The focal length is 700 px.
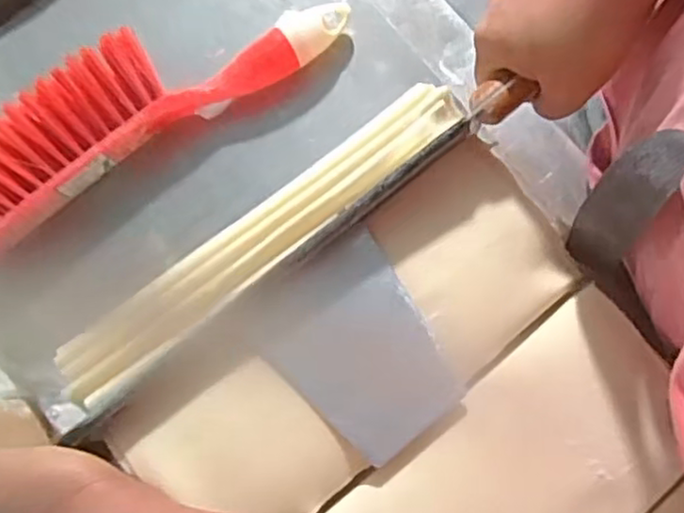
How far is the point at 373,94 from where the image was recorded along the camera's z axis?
1.618 feet

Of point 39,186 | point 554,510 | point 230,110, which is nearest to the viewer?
point 554,510

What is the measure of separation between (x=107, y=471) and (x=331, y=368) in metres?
0.117

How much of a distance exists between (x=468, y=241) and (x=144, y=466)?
20.4 cm

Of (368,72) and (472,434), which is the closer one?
(472,434)

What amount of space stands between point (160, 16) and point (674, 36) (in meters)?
0.333

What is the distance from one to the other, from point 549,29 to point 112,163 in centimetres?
29.9

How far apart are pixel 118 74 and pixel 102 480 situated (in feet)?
0.876

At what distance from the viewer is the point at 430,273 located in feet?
1.206

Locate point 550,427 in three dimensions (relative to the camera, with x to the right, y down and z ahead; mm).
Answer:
(108, 88, 356)

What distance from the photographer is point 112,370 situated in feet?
1.186

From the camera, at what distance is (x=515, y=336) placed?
36.9 centimetres

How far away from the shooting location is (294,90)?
506 millimetres

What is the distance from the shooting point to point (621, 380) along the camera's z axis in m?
0.363

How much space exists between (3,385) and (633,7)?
1.472ft

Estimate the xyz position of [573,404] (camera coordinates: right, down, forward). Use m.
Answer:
(0.120, 0.077, 0.359)

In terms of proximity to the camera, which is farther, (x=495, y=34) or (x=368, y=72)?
(x=368, y=72)

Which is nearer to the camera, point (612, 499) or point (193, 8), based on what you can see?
point (612, 499)

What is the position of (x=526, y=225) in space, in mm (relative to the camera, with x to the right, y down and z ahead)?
(100, -17, 376)

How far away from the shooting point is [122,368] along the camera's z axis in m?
0.361

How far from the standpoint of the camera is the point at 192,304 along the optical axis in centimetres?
36.4

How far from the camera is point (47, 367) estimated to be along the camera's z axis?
466mm

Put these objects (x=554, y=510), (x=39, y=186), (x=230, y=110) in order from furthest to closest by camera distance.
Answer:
(x=230, y=110) → (x=39, y=186) → (x=554, y=510)
